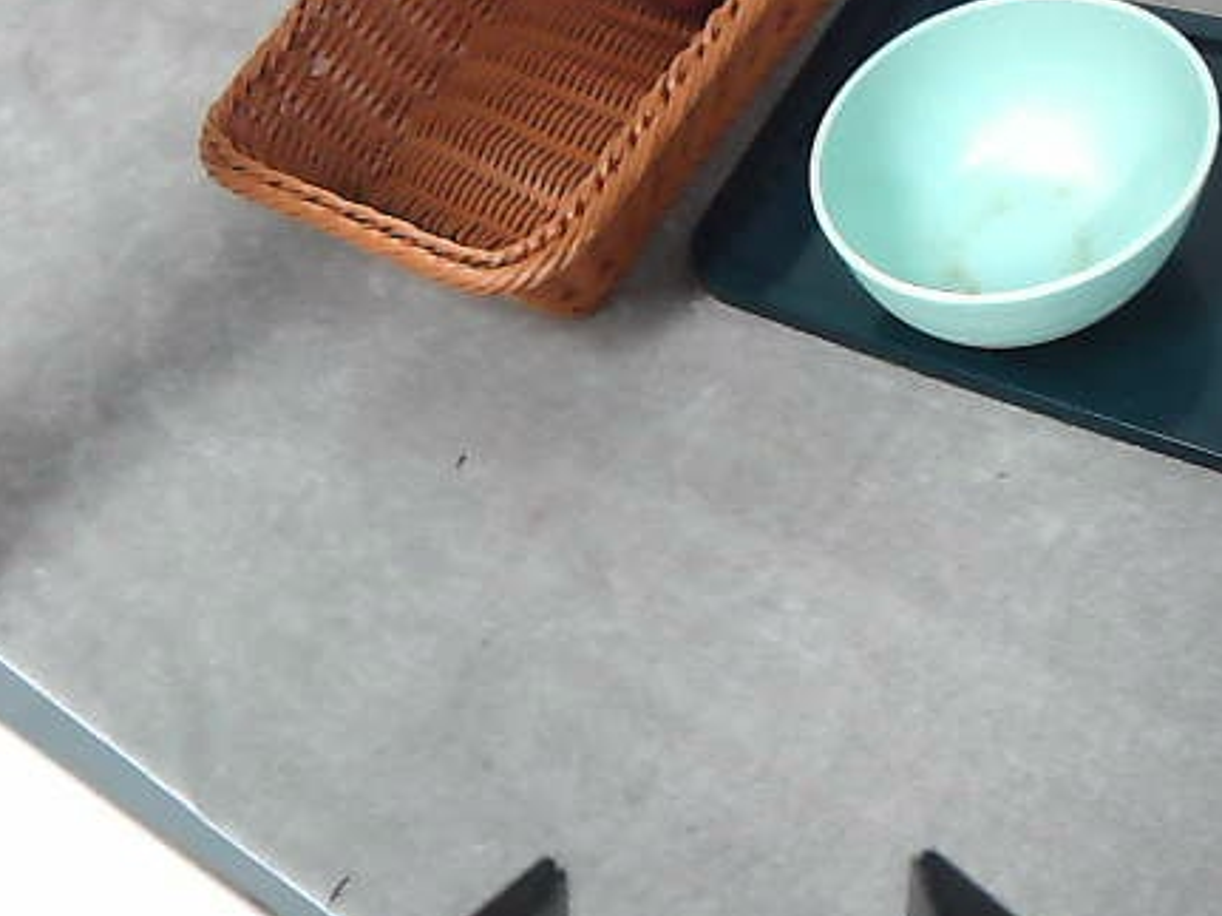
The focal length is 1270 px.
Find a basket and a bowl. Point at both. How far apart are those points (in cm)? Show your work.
Basket: pixel (472, 100), depth ≈ 54.5 cm
Bowl: pixel (1013, 157), depth ≈ 43.9 cm
Difference across the image ≈ 21.5 cm
Depth difference = 54.5 - 43.9 = 10.6 cm
Distance = sqrt(difference across the image^2 + depth difference^2) = sqrt(21.5^2 + 10.6^2) = 24.0 cm
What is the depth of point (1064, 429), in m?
0.41
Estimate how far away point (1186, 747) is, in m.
0.35
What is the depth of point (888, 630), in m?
0.39
